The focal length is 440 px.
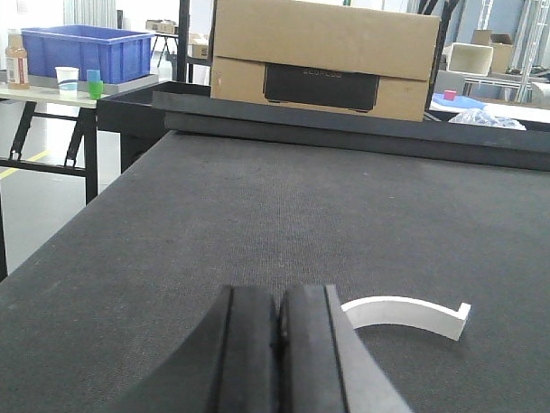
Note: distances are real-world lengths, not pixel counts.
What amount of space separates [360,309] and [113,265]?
0.238 metres

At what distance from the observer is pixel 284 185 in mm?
698

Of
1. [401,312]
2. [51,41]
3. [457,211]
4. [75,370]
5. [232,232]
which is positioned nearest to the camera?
[75,370]

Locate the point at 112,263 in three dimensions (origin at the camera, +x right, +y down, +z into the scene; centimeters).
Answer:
(-16.0, 5.6, 44.1)

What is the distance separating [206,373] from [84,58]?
1.499 meters

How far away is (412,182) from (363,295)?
408 millimetres

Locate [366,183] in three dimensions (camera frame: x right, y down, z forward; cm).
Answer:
(15.5, -4.0, 75.8)

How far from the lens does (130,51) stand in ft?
4.935

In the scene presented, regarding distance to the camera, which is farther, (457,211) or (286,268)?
(457,211)

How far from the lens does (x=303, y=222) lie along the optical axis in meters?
0.575

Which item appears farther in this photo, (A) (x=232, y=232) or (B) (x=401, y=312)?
(A) (x=232, y=232)

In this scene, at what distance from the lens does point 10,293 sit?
38.2cm

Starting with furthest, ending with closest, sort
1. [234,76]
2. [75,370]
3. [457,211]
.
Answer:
1. [234,76]
2. [457,211]
3. [75,370]

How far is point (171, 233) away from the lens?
0.510 meters

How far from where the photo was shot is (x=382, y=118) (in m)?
0.917

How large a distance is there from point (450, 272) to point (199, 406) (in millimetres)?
472

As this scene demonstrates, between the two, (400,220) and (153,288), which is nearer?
(153,288)

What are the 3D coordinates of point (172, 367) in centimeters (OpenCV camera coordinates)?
(-1.8, 2.9, 8.1)

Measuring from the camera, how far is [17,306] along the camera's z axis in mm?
367

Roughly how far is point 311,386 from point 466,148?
3.172 ft

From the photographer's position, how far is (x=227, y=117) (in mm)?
914

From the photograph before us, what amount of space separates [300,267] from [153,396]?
39.9 centimetres

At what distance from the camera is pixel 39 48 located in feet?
4.469
